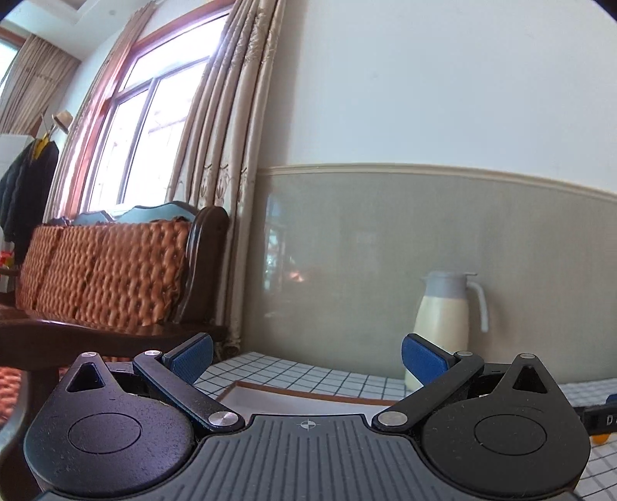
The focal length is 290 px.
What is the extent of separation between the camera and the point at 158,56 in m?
1.44

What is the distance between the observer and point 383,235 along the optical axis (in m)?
0.76

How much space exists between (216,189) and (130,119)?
50.35 inches

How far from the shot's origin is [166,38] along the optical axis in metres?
1.43

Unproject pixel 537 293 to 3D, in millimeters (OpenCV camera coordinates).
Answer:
(614, 72, 595)

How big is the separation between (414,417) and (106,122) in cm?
236.3

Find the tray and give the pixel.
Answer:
[294,390]

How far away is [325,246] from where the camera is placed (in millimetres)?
806

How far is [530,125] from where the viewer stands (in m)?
0.63

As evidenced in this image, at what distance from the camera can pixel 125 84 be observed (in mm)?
1539

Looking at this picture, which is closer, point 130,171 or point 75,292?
point 75,292

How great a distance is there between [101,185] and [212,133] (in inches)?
49.62

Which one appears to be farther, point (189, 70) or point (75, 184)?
point (75, 184)

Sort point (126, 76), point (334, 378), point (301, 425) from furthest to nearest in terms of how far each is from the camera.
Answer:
point (126, 76), point (334, 378), point (301, 425)

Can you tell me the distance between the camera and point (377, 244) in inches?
29.85

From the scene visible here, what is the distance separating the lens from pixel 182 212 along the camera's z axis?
0.83 meters

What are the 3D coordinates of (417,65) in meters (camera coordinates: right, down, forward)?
(0.377, -0.697, 0.774)

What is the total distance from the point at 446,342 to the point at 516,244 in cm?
35.6
